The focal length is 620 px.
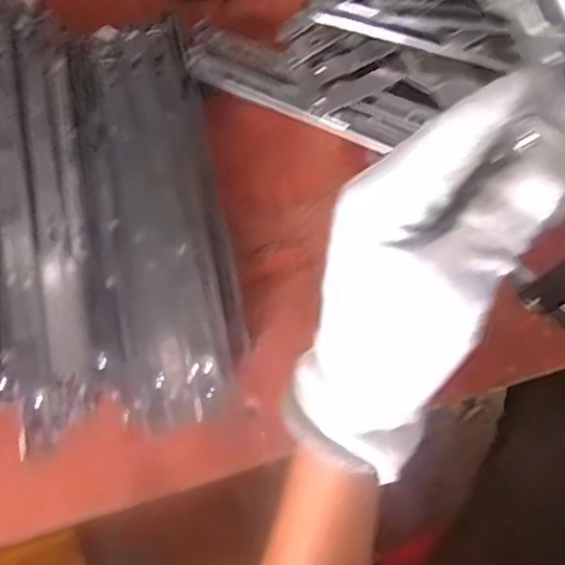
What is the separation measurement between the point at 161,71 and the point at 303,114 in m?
0.117

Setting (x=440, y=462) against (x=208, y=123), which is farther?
(x=440, y=462)

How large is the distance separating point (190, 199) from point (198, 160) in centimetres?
3.7

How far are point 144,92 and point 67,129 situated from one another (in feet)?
0.210

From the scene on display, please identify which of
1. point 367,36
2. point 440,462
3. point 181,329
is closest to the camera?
point 181,329

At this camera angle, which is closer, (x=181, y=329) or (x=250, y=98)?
(x=181, y=329)

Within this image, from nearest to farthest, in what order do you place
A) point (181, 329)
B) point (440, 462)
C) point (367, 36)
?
point (181, 329), point (367, 36), point (440, 462)

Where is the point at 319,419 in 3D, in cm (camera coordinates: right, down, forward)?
(1.4, 5.3, 24.3)

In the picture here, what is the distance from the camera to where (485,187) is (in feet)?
0.737

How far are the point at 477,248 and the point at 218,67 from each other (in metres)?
0.335

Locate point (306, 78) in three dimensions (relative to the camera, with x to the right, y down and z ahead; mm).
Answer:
(19, -159, 478)

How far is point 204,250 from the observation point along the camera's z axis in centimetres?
43.9

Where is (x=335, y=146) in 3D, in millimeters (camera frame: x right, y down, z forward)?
(41, -104, 471)

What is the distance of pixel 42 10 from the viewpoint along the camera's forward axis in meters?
0.453

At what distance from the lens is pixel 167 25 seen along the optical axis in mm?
507

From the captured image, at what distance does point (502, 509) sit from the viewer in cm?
54.3

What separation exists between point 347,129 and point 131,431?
27.2cm

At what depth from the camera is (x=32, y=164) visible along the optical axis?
421 millimetres

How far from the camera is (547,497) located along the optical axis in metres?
0.543

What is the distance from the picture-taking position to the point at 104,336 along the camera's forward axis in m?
0.424

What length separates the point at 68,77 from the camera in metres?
0.464

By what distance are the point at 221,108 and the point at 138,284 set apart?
0.162m
